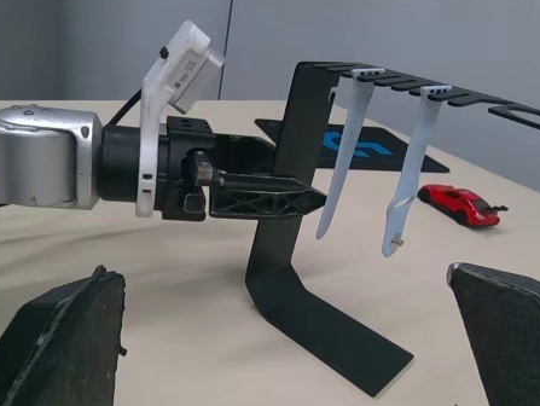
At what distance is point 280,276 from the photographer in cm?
35.2

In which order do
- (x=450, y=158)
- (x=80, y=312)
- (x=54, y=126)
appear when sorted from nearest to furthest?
(x=80, y=312) < (x=54, y=126) < (x=450, y=158)

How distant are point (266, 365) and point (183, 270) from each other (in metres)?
0.108

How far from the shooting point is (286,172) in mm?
311

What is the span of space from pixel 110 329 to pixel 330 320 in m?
0.266

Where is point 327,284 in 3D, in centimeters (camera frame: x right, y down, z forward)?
(4.5, 6.5, 38.1)

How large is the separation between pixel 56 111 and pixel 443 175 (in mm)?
577

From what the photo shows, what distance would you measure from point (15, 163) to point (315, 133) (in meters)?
0.175

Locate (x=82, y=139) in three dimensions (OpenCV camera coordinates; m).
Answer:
(-0.105, -0.035, 0.265)

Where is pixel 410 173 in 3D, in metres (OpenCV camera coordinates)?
(0.071, -0.015, 0.252)

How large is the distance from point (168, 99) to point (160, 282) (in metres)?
0.130

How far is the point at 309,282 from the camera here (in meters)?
0.378

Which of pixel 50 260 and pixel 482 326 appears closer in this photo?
pixel 482 326

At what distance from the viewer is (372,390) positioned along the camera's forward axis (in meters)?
0.281

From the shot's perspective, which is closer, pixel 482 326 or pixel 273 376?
pixel 482 326

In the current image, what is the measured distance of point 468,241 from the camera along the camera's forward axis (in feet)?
1.682

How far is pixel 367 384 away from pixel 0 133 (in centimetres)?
25.0

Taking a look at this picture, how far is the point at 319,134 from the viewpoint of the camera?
0.305 m

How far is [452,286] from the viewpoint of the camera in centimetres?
10.4

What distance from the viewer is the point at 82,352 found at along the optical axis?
0.071 meters

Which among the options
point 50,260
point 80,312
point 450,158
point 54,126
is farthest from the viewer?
point 450,158

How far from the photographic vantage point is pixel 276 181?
294 mm

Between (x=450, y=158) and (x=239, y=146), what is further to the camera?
(x=450, y=158)
